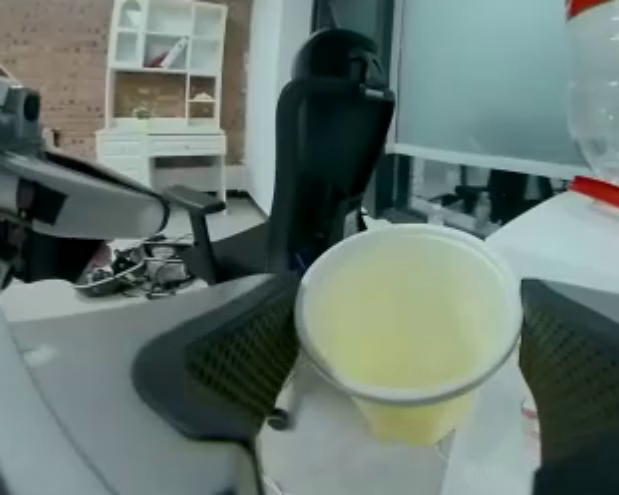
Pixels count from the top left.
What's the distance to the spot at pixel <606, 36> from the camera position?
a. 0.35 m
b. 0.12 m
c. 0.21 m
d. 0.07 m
b

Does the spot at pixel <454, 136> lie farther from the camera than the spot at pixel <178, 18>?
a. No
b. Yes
a

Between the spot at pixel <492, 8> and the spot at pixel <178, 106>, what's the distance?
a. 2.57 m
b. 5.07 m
a

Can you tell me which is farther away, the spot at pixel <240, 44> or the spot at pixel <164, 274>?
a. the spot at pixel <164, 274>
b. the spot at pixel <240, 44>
b

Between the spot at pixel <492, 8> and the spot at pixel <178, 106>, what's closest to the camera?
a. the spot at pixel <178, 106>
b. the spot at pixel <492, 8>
b

